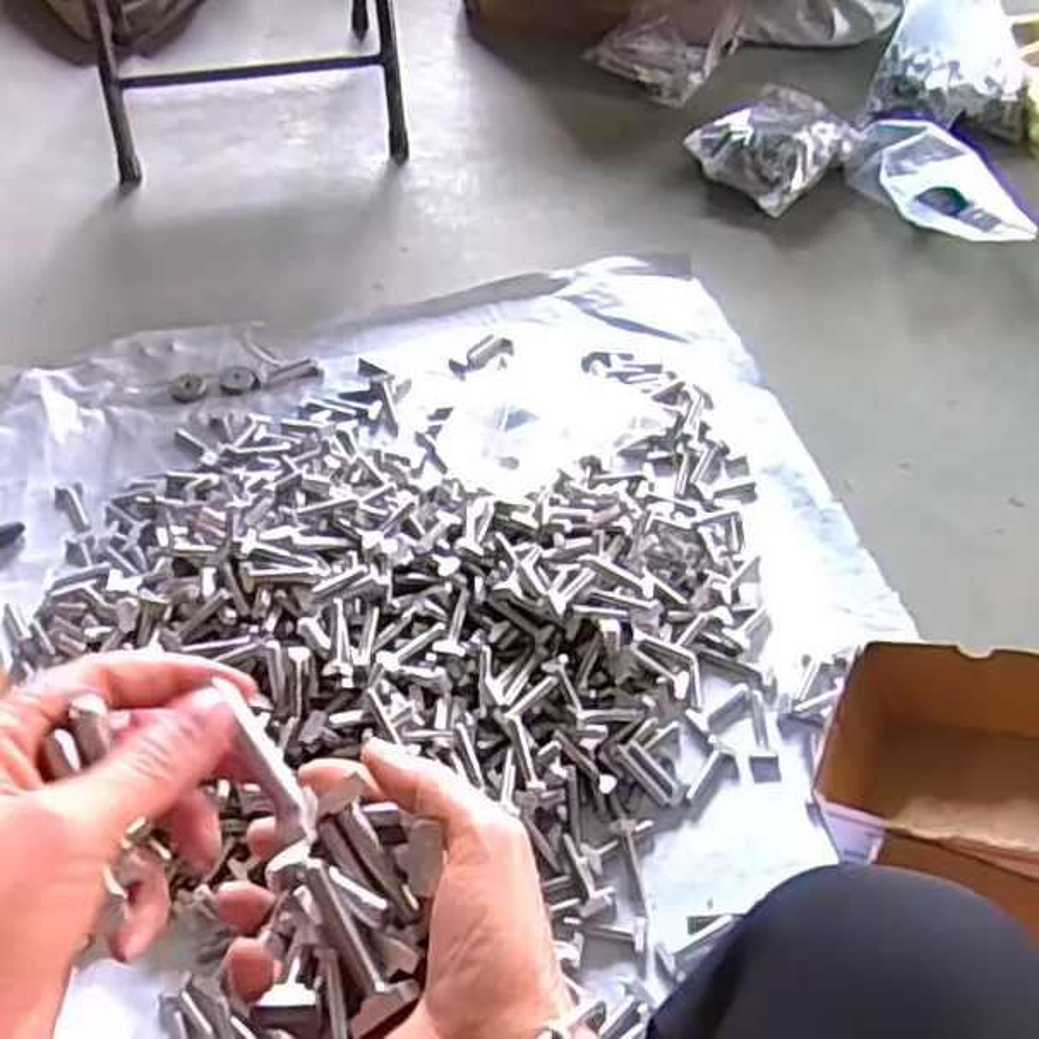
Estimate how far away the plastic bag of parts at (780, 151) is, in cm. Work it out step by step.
Edge pixels: (715, 183), (815, 98)
True span ~ 14.9 cm
Apparent span = sqrt((815 - 715)**2 + (183 - 98)**2) = 131 px
Focal length ~ 1020 px
Distance from the camera = focal length * true span / apparent span = 1020 * 14.9 / 131 = 116.0 cm
